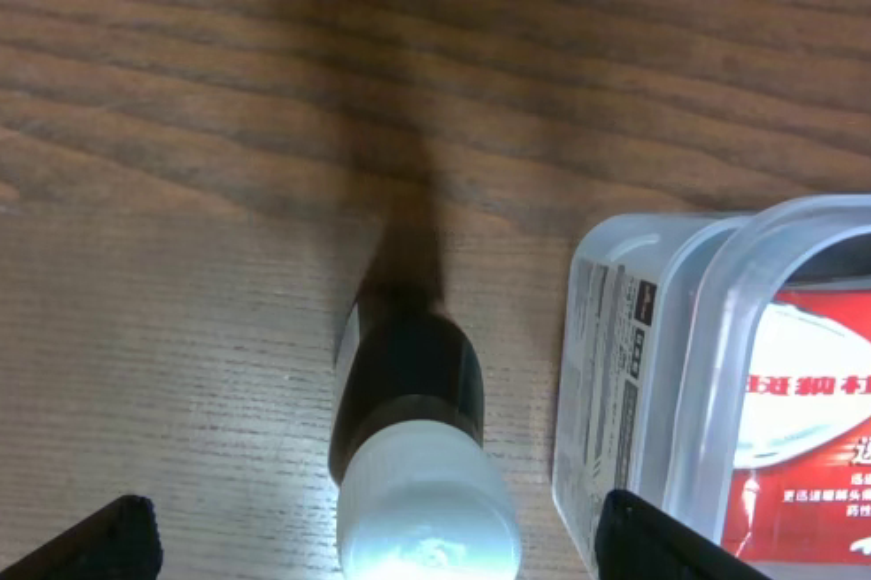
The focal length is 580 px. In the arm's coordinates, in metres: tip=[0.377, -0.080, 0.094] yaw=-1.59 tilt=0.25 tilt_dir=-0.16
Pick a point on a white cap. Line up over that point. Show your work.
White cap: pixel (427, 536)
Where the gripper would land: (358, 522)
Gap right in the image ≈ 0.011 m
Gap up in the image ≈ 0.003 m
Image right, in the arm's axes = (cos(yaw), sin(yaw)) = (cos(-1.59), sin(-1.59)) = (-0.019, -1.000)
Image up, in the arm's axes = (-sin(yaw), cos(yaw)) = (1.000, -0.019)
Move = gap right · image right + gap up · image up = 0.011 · (-0.019, -1.000) + 0.003 · (1.000, -0.019) = (0.003, -0.011) m
Target = tip + move = (0.377, -0.080) + (0.003, -0.011) = (0.380, -0.091) m
Length of the move = √(0.003² + (-0.011)²) = 0.011 m
Lined up before the move (within 0.02 m)? 0.011 < 0.02, so yes
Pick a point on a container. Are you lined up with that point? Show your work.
Container: pixel (675, 282)
Where the gripper would land: (358, 522)
Gap right in the image ≈ 0.068 m
Gap up in the image ≈ 0.036 m
Image right, in the arm's axes = (cos(yaw), sin(yaw)) = (cos(-1.59), sin(-1.59)) = (-0.019, -1.000)
Image up, in the arm's axes = (-sin(yaw), cos(yaw)) = (1.000, -0.019)
Move = gap right · image right + gap up · image up = 0.068 · (-0.019, -1.000) + 0.036 · (1.000, -0.019) = (0.035, -0.069) m
Target = tip + move = (0.377, -0.080) + (0.035, -0.069) = (0.412, -0.149) m
Length of the move = √(0.035² + (-0.069)²) = 0.077 m
Lined up (within 0.02 m)? 0.077 ≥ 0.02, so no
